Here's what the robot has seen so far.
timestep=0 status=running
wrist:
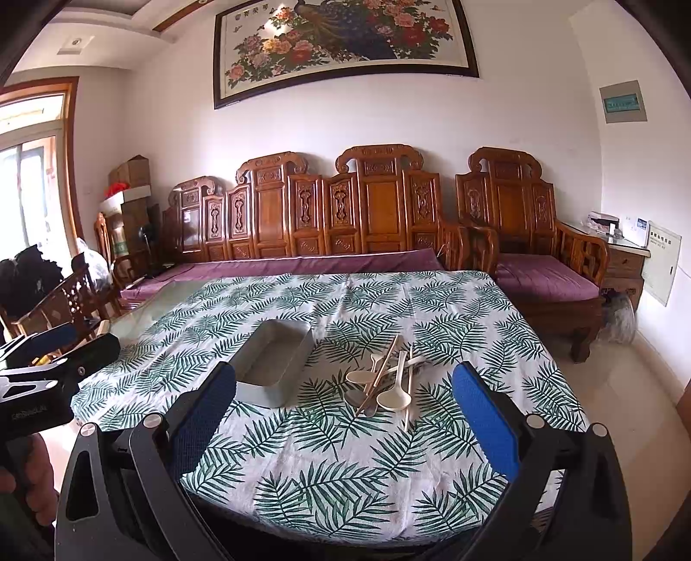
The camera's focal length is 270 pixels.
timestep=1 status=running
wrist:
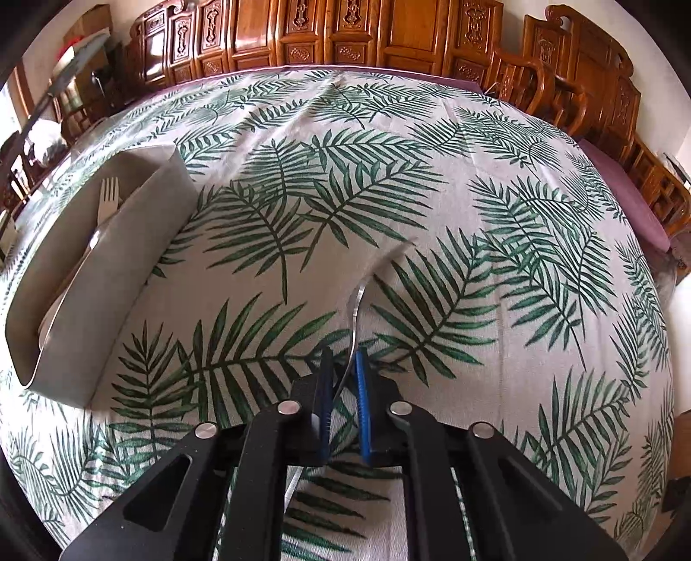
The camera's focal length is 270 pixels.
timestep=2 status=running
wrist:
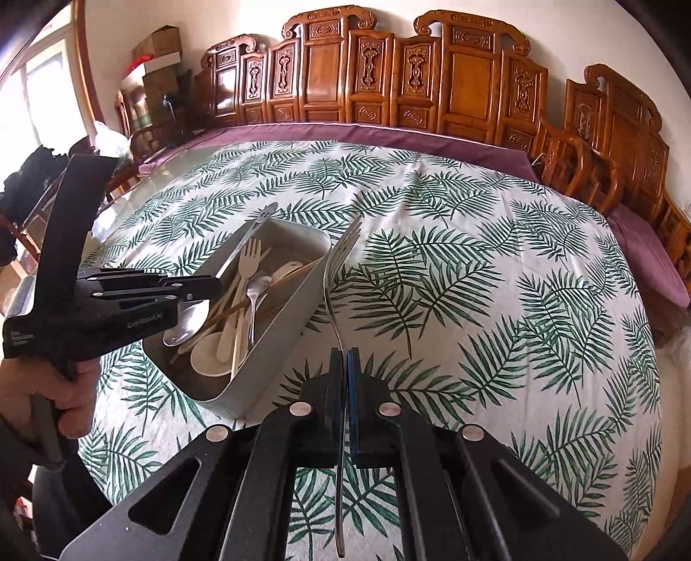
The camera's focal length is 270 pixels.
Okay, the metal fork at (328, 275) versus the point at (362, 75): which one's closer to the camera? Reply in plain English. the metal fork at (328, 275)
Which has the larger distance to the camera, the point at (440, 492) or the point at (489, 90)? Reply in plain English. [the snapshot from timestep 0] My answer is the point at (489, 90).
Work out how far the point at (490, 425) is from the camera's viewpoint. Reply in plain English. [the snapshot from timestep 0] It's 3.0 in away.
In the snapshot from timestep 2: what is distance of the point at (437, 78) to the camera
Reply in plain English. 32.5 in from the camera.
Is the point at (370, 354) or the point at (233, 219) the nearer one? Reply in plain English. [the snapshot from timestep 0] That's the point at (370, 354).
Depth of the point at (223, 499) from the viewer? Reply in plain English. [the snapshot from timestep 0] That's 9.8 in.
